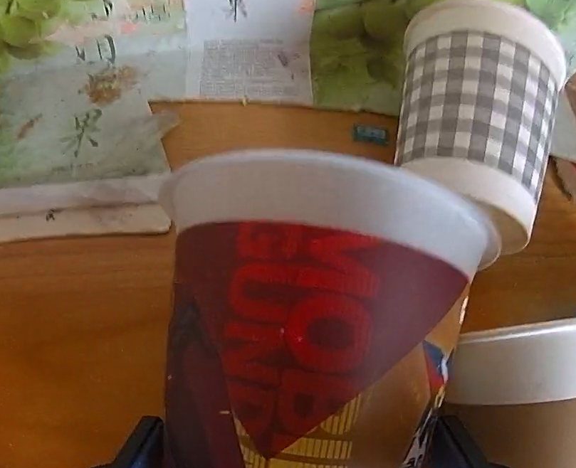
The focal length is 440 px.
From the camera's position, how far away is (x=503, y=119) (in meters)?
0.128

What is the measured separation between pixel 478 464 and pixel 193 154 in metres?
0.152

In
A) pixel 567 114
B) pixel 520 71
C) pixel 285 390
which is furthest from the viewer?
pixel 567 114

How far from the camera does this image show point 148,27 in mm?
186

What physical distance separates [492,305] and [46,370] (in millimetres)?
175

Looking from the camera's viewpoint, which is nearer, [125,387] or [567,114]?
[125,387]

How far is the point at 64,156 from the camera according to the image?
0.173 m

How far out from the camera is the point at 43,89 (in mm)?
189

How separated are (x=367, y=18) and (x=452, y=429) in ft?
0.590

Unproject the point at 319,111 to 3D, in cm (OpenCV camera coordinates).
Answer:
(1.4, -5.6, 19.4)

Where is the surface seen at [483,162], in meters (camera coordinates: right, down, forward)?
(0.060, -0.024, 0.125)

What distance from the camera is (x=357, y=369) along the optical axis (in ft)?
0.243

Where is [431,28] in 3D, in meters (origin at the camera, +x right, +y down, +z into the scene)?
(0.054, -0.082, 0.151)

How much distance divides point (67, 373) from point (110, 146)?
0.313 feet

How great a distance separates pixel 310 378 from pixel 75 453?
4.22 inches

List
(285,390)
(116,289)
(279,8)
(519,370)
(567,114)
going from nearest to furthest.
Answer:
(285,390) → (519,370) → (116,289) → (279,8) → (567,114)

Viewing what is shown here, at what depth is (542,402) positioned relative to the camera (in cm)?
9.1

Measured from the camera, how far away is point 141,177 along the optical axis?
170 mm

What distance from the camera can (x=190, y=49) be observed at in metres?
0.201

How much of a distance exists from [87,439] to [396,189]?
0.426 ft

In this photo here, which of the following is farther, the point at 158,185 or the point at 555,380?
the point at 158,185

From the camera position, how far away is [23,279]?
15.0 centimetres

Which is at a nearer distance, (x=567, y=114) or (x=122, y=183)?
(x=122, y=183)
